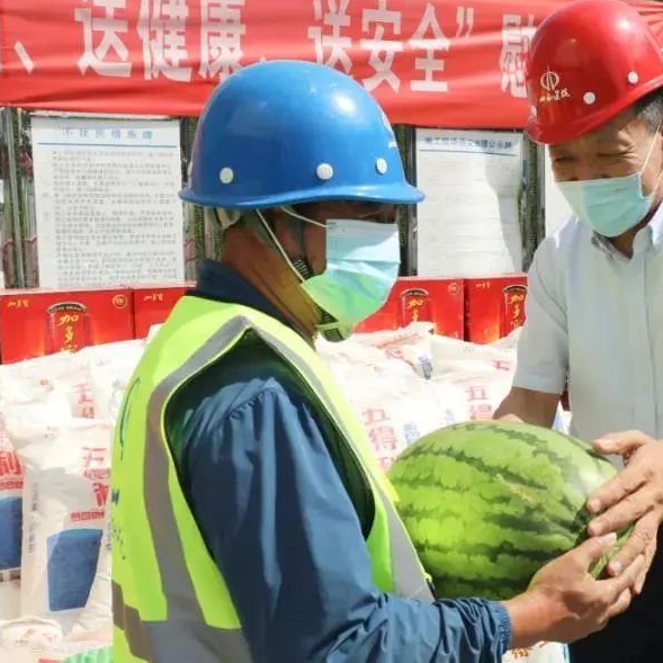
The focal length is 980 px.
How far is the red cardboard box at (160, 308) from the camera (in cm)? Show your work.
Endpoints: (133, 288), (189, 288)
Actual span ≈ 28.4 cm
Span in pixels = 189 - 133 = 56 px
Depth = focal length × actual span / span in pixels = 980 × 28.4 / 56 = 497.0 cm
